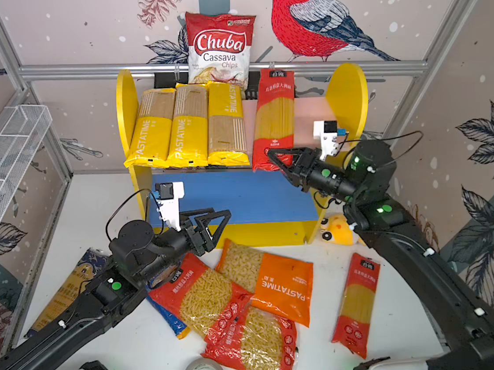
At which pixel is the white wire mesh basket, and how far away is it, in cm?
(13, 148), 87.0 cm
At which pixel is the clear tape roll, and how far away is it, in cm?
(209, 362), 76.4 cm
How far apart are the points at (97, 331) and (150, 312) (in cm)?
40.0
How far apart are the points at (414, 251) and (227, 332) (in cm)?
47.7
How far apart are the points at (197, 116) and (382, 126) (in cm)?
72.5
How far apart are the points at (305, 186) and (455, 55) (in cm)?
67.9
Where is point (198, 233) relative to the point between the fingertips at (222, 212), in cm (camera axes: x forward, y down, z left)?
-7.4, 3.5, 4.6
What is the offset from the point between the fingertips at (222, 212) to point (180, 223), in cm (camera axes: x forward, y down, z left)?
-5.9, 1.8, 8.0
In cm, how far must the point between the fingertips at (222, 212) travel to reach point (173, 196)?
11.5
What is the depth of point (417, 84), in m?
0.98
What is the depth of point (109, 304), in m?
0.51
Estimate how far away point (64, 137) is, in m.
1.16
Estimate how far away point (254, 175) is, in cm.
66.2
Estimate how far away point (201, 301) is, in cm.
83.4
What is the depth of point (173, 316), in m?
0.84
